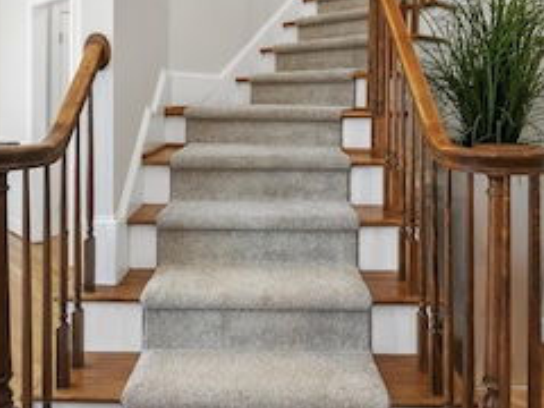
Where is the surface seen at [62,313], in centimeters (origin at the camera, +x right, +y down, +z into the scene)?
(-64, 31, 167)

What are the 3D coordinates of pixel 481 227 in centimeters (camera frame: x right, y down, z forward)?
(78, 6, 205)

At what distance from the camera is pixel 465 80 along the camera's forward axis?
2132 millimetres

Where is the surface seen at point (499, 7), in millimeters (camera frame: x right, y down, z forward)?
(934, -817, 2048)

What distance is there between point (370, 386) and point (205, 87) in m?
1.84

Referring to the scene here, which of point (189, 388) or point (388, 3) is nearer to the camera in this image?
point (189, 388)

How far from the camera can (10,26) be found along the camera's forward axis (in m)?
4.65

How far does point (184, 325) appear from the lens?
70.3 inches

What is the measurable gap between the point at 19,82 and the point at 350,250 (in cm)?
390

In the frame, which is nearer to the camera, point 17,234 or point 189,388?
point 189,388

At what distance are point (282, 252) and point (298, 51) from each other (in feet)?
4.87

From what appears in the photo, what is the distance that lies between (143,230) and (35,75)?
10.2ft

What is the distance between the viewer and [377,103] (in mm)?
2303

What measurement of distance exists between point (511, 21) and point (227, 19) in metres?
1.57

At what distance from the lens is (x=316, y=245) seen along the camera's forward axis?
2.01 meters

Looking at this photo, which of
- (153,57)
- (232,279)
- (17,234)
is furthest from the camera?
(17,234)

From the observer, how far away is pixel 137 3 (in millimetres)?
1944

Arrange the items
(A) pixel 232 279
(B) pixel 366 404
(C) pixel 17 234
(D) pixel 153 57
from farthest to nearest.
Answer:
(C) pixel 17 234 > (D) pixel 153 57 > (A) pixel 232 279 > (B) pixel 366 404

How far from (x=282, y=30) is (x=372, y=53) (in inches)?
46.2

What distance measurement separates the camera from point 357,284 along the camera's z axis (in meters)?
1.83

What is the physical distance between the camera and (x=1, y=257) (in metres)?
1.25

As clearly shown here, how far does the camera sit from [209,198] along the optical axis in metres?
2.22

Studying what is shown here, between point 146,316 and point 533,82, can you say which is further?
point 533,82
